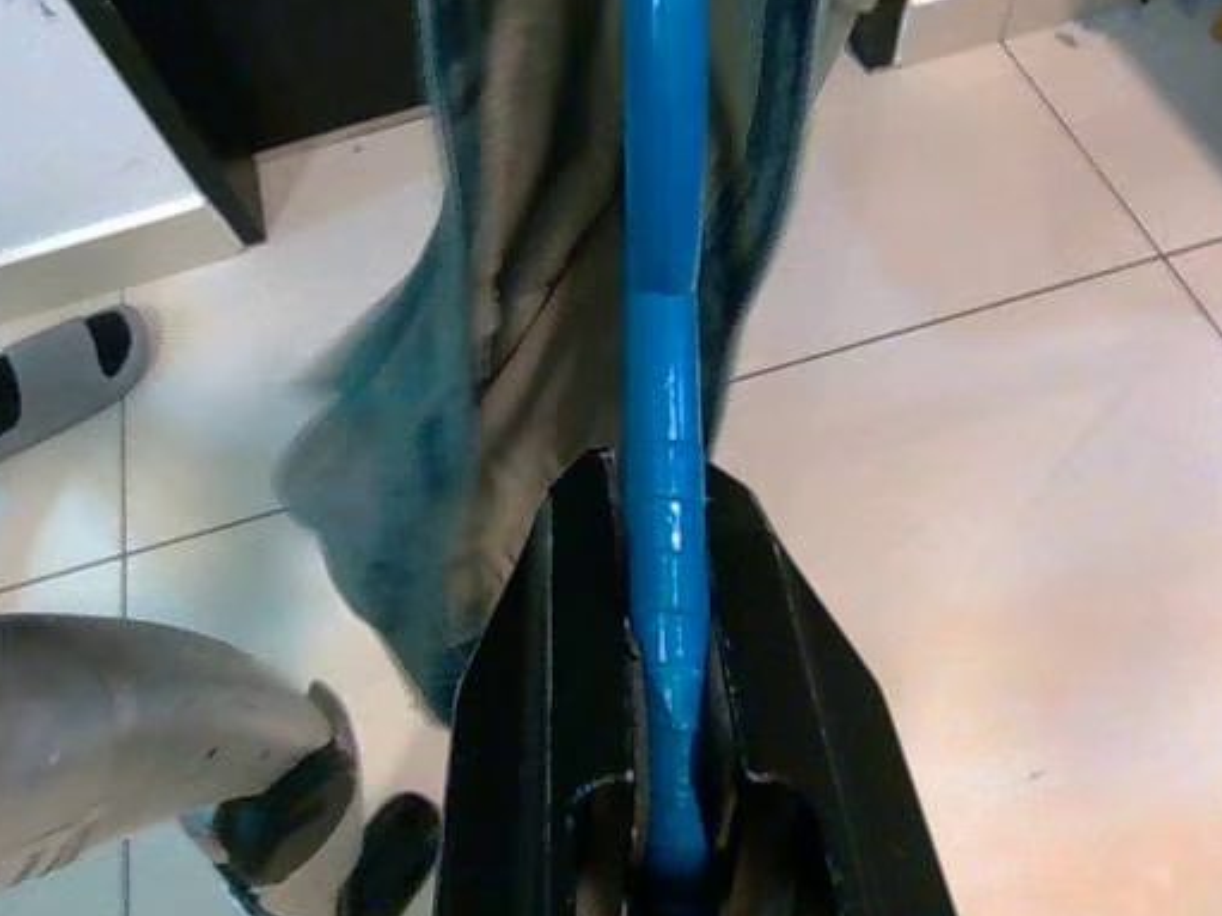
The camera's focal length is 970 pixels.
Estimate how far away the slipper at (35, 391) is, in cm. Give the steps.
Physical size ≈ 10.1 cm
Endpoints: (16, 345), (54, 433)
Size in the image = √((54 - 16)² + (433 - 345)²) = 96 px
Depth = focal length · physical size / size in the image = 970 · 10.1 / 96 = 102.1 cm
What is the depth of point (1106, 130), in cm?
103.6
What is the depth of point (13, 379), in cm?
99.8
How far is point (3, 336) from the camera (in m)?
1.108
